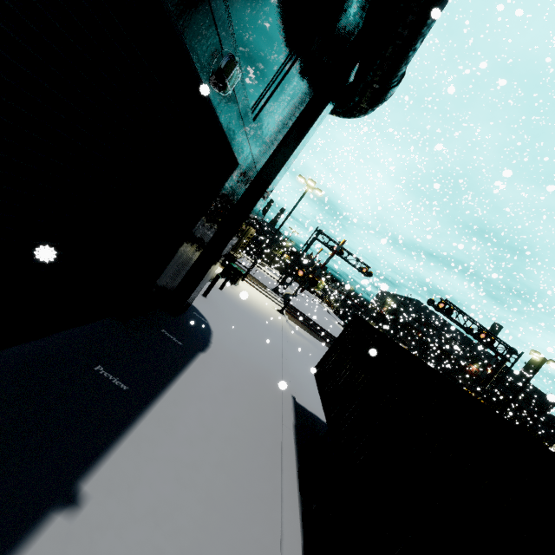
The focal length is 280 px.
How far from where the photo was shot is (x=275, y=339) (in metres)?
13.7

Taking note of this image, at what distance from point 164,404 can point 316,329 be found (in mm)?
22797

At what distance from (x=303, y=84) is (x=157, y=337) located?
23.2ft

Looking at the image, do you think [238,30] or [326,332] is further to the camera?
[326,332]

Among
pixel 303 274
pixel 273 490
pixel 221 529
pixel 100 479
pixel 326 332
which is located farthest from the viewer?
pixel 326 332

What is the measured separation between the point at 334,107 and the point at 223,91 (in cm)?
673

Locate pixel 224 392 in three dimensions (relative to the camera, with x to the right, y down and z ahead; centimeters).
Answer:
(-125, 269, 649)

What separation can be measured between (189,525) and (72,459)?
1.60 metres

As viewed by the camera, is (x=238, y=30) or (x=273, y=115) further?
(x=273, y=115)

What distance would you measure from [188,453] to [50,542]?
1.95 meters

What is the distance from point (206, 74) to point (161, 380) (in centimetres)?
514

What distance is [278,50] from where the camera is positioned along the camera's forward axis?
192 inches

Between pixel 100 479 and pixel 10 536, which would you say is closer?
pixel 10 536

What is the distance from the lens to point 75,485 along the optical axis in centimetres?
298

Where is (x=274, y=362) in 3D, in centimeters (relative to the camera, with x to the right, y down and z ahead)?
(-12, 326, 1059)

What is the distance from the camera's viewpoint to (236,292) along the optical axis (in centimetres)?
1759

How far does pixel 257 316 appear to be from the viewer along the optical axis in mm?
15555

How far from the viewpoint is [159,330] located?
709cm

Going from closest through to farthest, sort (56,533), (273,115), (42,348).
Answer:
(56,533) → (42,348) → (273,115)

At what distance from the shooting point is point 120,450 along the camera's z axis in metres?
3.63

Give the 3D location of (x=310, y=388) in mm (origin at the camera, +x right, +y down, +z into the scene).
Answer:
(1387, 4631, 11531)

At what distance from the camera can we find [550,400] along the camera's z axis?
254 inches

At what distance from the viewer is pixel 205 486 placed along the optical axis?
13.0 feet
